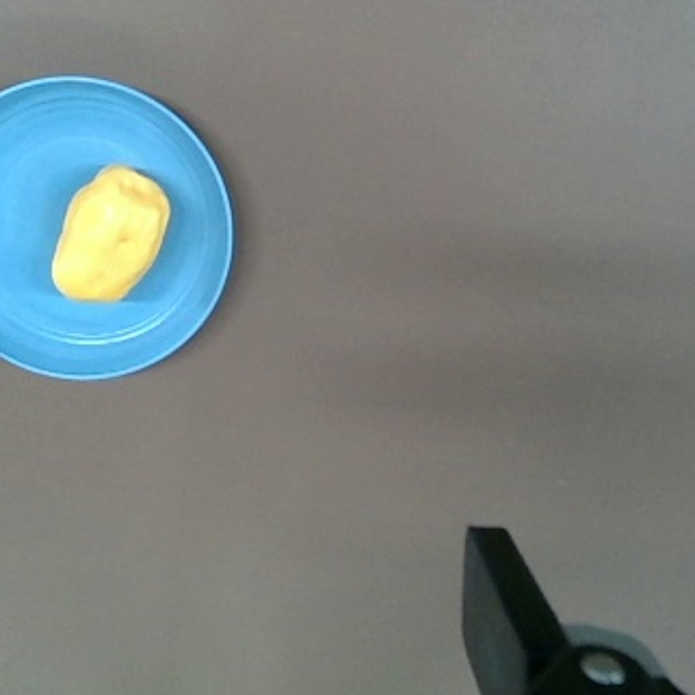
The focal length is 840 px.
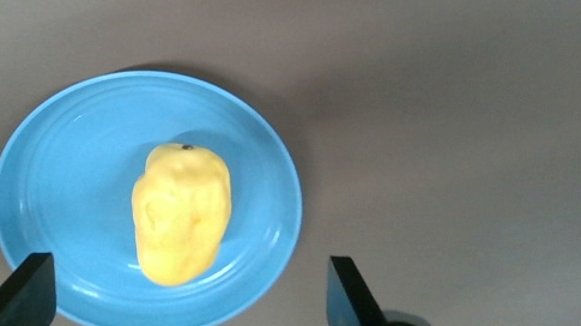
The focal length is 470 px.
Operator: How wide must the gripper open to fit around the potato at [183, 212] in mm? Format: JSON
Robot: {"result_mm": 57}
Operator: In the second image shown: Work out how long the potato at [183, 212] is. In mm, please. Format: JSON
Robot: {"result_mm": 85}
